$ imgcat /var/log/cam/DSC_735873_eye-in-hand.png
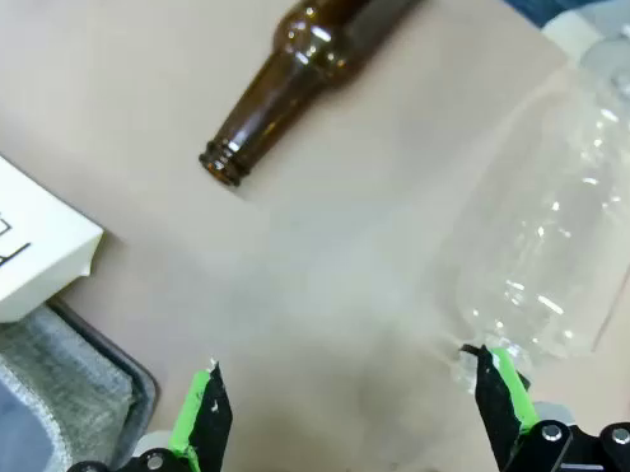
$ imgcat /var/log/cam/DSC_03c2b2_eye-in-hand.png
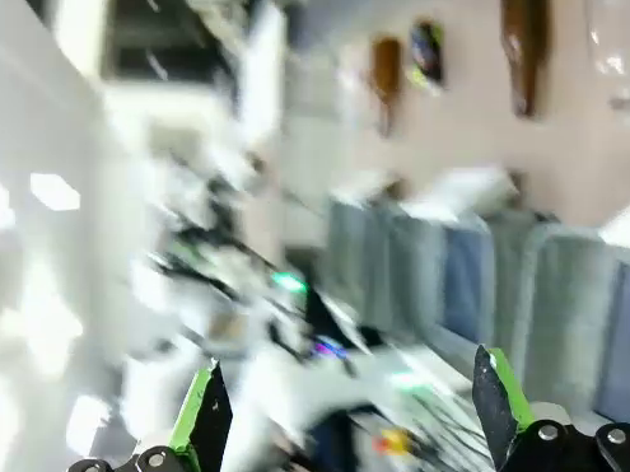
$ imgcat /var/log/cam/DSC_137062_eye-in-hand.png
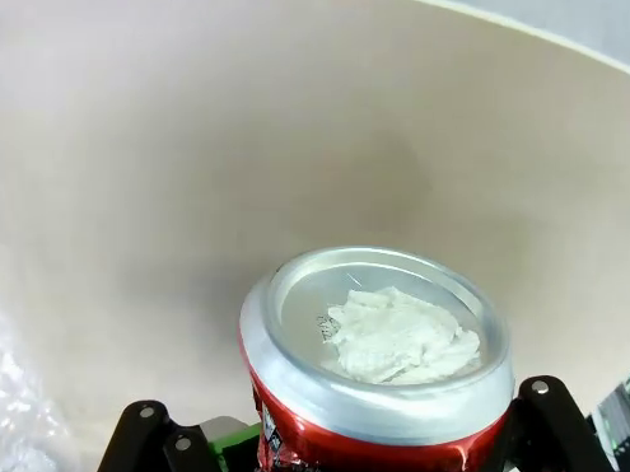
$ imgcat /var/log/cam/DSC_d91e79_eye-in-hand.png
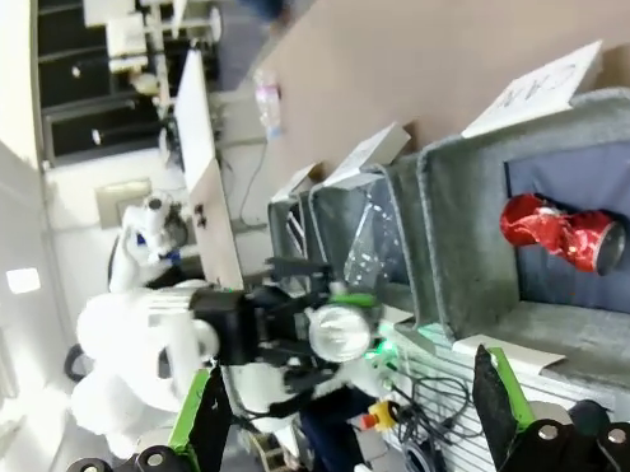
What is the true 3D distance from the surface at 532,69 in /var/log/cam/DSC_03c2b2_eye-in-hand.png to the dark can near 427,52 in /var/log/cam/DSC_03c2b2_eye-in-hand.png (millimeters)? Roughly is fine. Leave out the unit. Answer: 247
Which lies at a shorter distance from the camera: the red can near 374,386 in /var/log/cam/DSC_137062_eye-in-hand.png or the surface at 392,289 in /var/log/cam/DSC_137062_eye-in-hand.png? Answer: red can near 374,386 in /var/log/cam/DSC_137062_eye-in-hand.png
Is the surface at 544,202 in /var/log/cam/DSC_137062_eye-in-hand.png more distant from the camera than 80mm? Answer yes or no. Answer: yes
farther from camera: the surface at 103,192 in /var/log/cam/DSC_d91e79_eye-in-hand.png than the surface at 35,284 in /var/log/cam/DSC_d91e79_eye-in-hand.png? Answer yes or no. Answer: yes
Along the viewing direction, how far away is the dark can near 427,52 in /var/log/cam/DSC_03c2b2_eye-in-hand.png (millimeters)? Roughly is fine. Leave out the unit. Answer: 691
